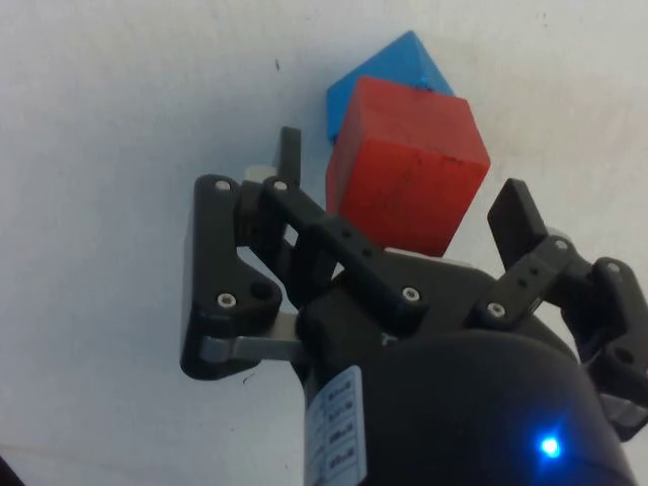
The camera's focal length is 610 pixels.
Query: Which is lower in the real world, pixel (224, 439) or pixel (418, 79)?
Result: pixel (224, 439)
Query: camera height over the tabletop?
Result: 287mm
